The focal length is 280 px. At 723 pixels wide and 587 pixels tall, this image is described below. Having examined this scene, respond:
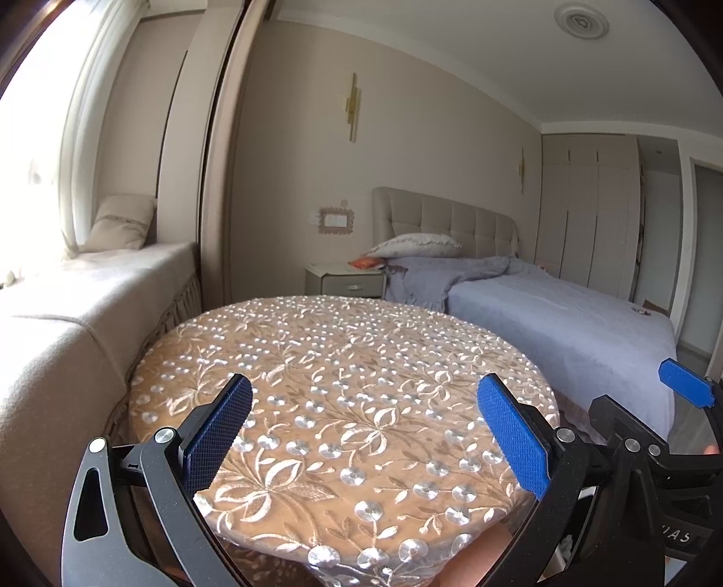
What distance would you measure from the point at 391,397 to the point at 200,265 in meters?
1.133

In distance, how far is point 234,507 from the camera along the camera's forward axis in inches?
6.72

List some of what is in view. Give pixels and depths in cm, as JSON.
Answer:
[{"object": "bed", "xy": [565, 325], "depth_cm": 87.9}, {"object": "round table", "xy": [344, 384], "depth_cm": 39.1}]

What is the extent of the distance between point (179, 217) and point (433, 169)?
1997 mm

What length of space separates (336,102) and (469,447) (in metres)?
2.179

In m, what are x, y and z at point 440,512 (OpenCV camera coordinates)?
(0.068, 0.184, 0.187)

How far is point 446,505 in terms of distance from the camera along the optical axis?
0.639 feet

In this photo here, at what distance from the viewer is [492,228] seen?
256.7 cm

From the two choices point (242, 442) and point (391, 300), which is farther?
point (391, 300)

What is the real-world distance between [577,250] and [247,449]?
373.7 cm

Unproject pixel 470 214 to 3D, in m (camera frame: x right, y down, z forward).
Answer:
(1.019, -0.840, 2.416)

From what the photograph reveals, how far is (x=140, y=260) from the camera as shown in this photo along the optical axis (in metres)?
0.635

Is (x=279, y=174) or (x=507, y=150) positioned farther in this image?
(x=507, y=150)

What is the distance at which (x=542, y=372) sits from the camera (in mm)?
884

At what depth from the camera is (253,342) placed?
0.491m

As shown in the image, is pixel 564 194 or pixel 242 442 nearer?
pixel 242 442

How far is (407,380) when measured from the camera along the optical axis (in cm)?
41.5

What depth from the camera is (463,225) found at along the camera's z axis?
7.794ft
